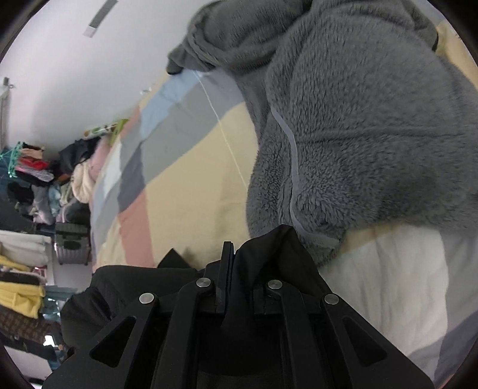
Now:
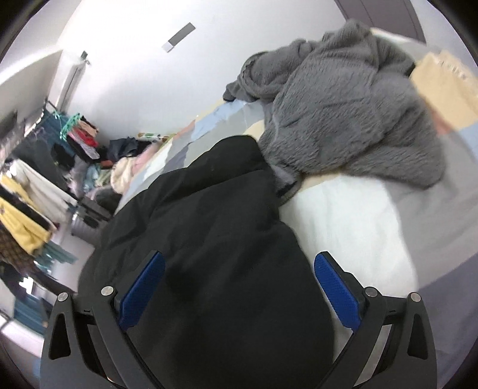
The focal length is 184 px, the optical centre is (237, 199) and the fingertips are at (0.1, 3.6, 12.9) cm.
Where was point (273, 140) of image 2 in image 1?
[291, 166]
